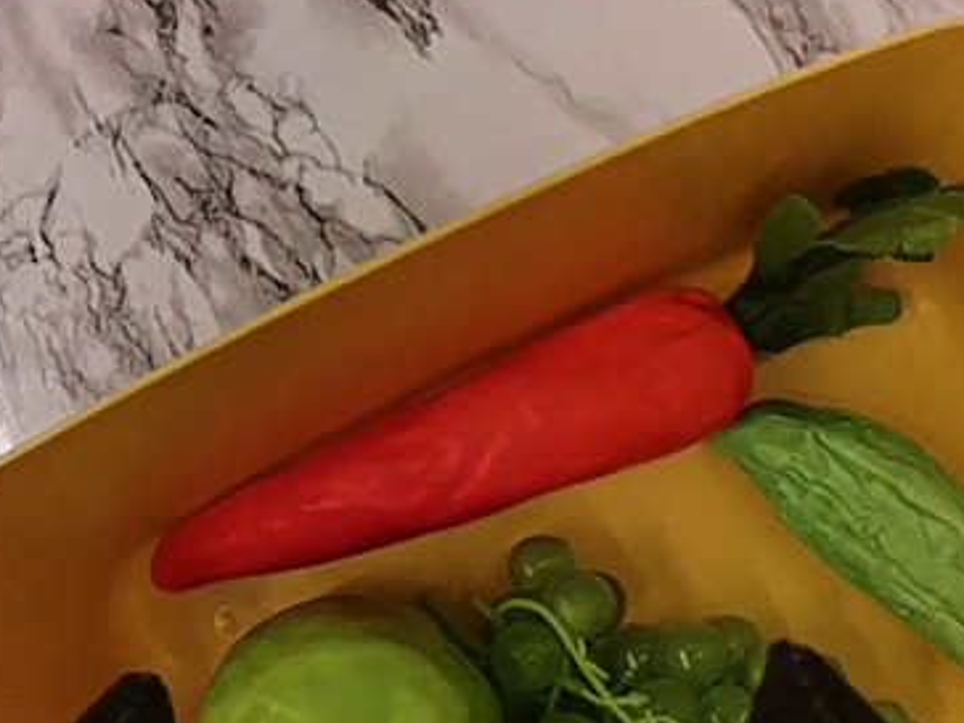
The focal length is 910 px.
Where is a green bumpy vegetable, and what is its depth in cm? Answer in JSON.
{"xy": [859, 493], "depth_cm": 21.3}
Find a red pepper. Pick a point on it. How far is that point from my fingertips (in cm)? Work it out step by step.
Where the fingertips would meet: at (457, 717), depth: about 9.4 cm
Red pepper: at (636, 382), depth: about 22.1 cm
Forward = object depth - fingertip depth = 22.1 - 9.4 = 12.7 cm
Right of the fingertips: about 4.6 cm
Down from the fingertips: about -2.0 cm
Straight-line distance = sqrt(forward^2 + right^2 + down^2) = sqrt(12.7^2 + 4.6^2 + (-2.0)^2) = 13.7 cm
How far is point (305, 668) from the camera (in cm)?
18.5
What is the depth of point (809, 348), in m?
0.26
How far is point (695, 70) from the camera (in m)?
0.29
